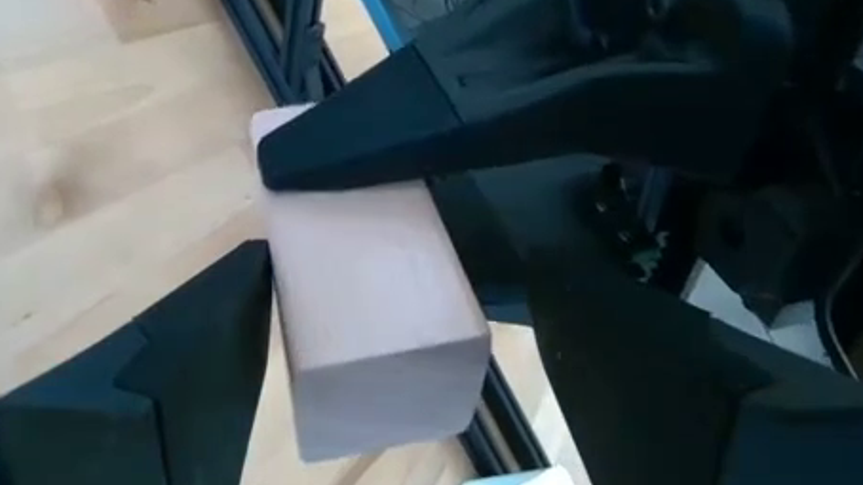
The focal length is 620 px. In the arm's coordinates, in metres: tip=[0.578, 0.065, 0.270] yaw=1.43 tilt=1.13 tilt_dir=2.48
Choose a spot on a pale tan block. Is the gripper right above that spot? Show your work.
Pale tan block: pixel (388, 339)
Spot straight below the gripper: (403, 277)
Gap right in the picture ≈ -0.013 m
Gap up in the picture ≈ -0.015 m
Picture right, in the arm's axes = (cos(yaw), sin(yaw)) = (cos(1.43), sin(1.43)) = (0.140, 0.990)
Picture up, in the arm's axes = (-sin(yaw), cos(yaw)) = (-0.990, 0.140)
Move = gap right * picture right + gap up * picture up = -0.013 * (0.140, 0.990) + (-0.015) * (-0.990, 0.140) = (0.013, -0.015) m
Target = tip + move = (0.578, 0.065) + (0.013, -0.015) = (0.591, 0.050) m
Distance to move = sqrt(0.013^2 + (-0.015)^2) = 0.01985 m
Lined up (within 0.02 m)? 0.01985 < 0.02, so yes
